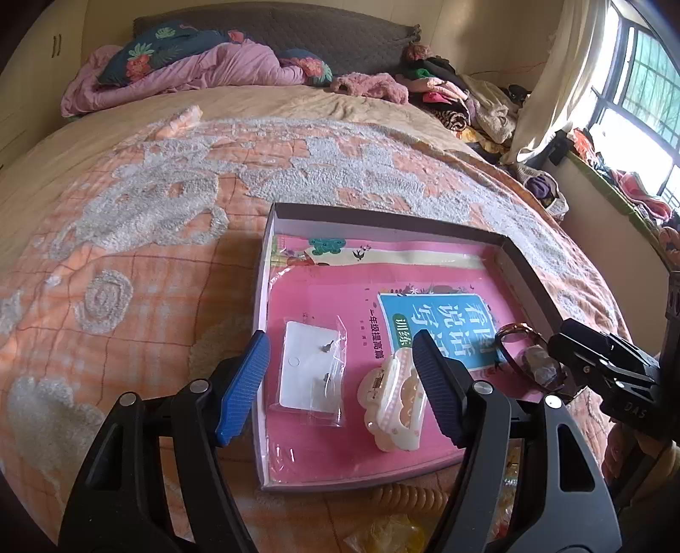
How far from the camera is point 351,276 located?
0.24 m

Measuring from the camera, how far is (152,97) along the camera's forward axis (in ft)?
2.55

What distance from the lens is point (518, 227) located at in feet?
1.40

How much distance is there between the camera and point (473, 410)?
0.07 meters

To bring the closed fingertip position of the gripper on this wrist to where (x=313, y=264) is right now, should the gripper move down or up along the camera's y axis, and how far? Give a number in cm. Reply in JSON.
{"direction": "up", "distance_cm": 4.1}

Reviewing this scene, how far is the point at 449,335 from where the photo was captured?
0.21 metres

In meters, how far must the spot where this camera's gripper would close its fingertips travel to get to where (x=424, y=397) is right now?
0.07

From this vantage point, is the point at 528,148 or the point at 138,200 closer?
the point at 138,200

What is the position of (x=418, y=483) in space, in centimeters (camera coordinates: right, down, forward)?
(5.2, 13.8, 12.4)

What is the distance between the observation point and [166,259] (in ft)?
0.65

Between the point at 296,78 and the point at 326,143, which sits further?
the point at 296,78

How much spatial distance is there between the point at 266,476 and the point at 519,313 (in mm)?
297

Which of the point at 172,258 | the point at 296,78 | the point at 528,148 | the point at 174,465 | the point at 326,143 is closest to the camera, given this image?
the point at 174,465

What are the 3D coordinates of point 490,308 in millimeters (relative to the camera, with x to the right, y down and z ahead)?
(161, 40, 246)

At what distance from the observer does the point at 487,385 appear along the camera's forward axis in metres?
0.07

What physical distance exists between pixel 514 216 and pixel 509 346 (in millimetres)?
365

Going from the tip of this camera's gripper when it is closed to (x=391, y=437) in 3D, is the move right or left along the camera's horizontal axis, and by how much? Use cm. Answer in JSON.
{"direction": "right", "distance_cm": 2.9}

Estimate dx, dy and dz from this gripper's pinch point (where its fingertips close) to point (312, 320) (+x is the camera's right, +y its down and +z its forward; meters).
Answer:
(-0.021, 0.002, 0.066)

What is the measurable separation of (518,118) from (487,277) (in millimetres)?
1712

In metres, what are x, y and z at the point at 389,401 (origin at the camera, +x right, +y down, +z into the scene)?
(0.029, 0.075, 0.137)

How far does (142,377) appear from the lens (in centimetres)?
13.3

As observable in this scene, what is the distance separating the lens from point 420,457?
0.446 ft

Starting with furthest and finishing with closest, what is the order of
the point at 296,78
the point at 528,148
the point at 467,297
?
the point at 528,148 → the point at 296,78 → the point at 467,297

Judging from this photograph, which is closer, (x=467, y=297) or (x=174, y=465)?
(x=174, y=465)

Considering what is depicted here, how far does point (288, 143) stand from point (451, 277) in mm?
367

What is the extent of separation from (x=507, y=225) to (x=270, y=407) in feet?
1.56

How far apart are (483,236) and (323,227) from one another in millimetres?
204
